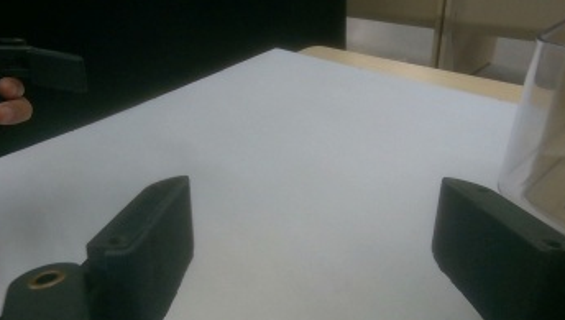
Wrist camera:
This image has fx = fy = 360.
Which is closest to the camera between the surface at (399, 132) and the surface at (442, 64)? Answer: the surface at (399, 132)
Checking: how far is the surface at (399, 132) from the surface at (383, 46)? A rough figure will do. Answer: 222 centimeters
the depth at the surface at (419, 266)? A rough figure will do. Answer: 24 centimeters
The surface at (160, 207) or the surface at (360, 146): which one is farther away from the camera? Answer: the surface at (360, 146)
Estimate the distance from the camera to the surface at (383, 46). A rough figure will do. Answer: 240 centimeters
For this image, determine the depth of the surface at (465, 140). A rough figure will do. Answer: 35 centimeters
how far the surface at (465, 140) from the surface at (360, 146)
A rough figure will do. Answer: 10 centimeters
